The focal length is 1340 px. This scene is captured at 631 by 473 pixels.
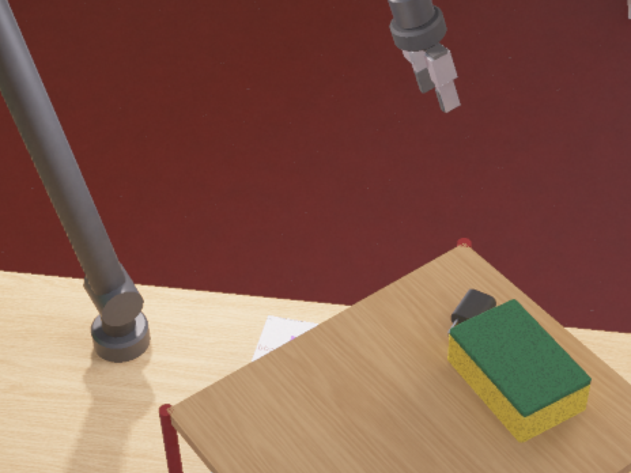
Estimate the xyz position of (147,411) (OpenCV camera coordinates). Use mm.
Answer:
(-207, 215, 1655)

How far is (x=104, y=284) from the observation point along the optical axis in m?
1.624

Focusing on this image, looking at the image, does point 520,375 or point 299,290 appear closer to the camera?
point 520,375

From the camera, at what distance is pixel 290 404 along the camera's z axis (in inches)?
42.47

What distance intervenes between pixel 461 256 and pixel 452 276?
0.089ft

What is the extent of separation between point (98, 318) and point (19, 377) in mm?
122

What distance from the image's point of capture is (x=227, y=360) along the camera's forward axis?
1.711 m

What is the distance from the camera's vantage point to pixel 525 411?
3.345 feet

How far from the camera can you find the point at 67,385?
5.535 feet

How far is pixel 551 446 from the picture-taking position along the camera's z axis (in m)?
1.044

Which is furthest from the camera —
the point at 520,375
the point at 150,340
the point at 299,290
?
the point at 299,290

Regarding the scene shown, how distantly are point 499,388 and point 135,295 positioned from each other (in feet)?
2.333

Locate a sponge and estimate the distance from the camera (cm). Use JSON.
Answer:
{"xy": [518, 370], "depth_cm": 104.9}

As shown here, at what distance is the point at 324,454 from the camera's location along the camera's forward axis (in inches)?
41.05

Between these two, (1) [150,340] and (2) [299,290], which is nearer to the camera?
(1) [150,340]

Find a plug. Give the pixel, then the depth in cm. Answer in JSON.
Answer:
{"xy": [472, 306], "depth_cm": 113.0}

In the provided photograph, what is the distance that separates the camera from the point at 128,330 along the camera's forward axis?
169.5cm

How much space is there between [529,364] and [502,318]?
0.052m

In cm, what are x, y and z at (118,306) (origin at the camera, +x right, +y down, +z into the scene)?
(-24.1, 8.6, 164.5)
